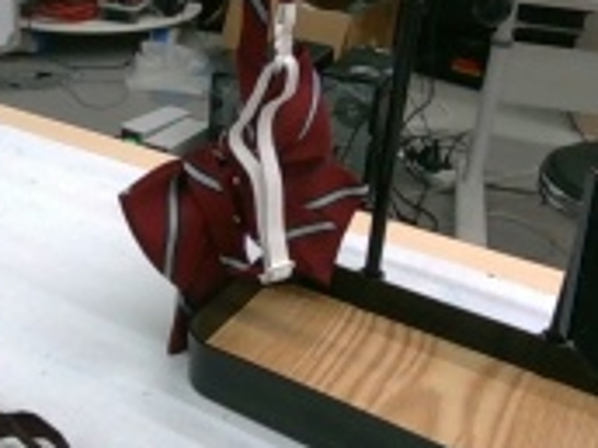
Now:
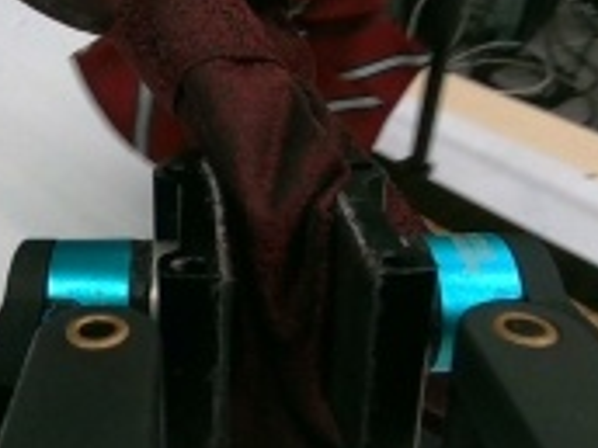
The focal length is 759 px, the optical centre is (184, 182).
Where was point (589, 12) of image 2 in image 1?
[417, 168]
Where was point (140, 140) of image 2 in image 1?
[168, 263]
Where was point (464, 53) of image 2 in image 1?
hidden
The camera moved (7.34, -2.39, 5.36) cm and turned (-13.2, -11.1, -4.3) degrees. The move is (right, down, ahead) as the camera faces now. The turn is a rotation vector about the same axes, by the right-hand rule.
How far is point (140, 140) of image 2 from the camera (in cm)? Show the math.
In image 1: (168, 263)
Lens distortion: small
Corrected for the turn = (168, 263) rotated by (13.2, 11.1, 4.3) degrees = (318, 91)
Shift in x = 318 − 140 = 178 px
Pixels from centre = 318 − 184 = 134 px
Depth = (focal length × move right − pixels from centre × move ahead) / shift = (759 × 7.34 − 134 × 5.36) / 178 = (5571.06 − 718.24) / 178 = 4852.82 / 178 = 27.3 cm
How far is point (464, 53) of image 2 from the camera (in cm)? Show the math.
In image 1: hidden, so can't triangulate
Estimated depth ≈ 166.3 cm
